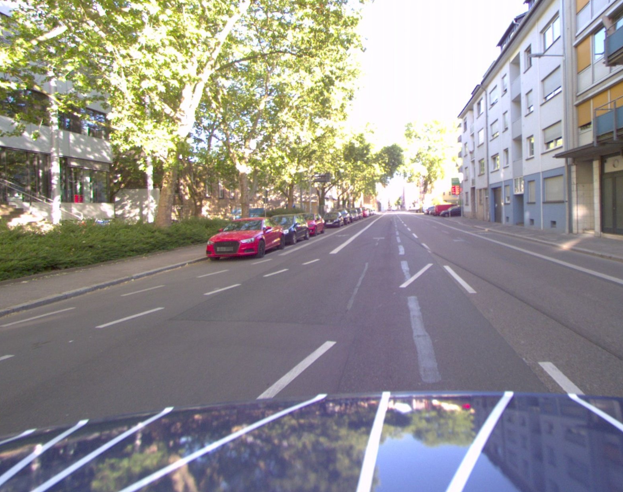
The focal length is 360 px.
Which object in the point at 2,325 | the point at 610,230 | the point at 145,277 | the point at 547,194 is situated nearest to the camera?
the point at 2,325

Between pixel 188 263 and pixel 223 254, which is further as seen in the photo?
pixel 188 263

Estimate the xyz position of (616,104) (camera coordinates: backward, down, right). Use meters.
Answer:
(-9.32, -4.41, 9.60)

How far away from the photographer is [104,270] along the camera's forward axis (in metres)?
12.3

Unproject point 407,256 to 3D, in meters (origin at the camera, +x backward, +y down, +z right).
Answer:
(-11.94, 0.36, 3.36)

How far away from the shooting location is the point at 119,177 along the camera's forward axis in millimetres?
40398

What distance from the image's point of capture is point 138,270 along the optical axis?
1223 cm

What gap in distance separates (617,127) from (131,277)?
591 inches

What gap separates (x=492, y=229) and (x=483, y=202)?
11.9 m

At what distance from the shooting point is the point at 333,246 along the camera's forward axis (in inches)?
657

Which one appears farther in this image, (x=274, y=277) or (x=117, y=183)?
(x=117, y=183)

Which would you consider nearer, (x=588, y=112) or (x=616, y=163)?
(x=616, y=163)

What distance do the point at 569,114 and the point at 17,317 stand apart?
1995 cm

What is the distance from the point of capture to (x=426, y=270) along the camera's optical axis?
9048mm

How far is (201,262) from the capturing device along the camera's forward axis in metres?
13.8

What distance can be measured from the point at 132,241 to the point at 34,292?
188 inches

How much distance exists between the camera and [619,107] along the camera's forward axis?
36.5 ft

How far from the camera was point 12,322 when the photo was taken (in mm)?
7708

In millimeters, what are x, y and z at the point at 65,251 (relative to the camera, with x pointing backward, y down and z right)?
(-12199, 61, -6754)

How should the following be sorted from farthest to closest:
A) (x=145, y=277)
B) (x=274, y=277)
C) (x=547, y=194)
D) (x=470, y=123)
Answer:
(x=470, y=123) > (x=547, y=194) > (x=145, y=277) > (x=274, y=277)

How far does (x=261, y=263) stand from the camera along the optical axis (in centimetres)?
1272

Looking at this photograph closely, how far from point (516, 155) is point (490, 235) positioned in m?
8.00

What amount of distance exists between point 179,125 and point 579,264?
1568 centimetres
